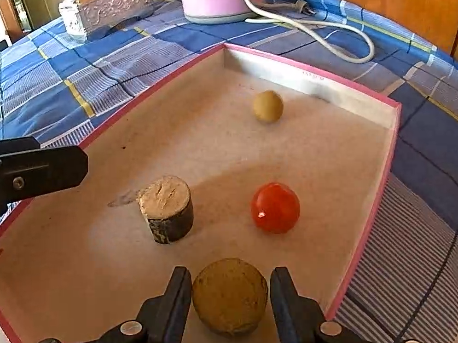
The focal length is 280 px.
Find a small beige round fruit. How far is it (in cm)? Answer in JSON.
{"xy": [267, 106], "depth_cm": 21.2}
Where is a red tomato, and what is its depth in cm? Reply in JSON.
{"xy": [275, 207], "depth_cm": 15.4}
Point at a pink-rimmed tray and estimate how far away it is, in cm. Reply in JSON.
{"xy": [384, 173], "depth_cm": 16.1}
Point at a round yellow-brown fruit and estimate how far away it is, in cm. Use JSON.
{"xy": [229, 299], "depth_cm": 12.0}
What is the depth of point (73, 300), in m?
0.146
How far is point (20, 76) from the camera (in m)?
0.387
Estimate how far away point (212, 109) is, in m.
0.241
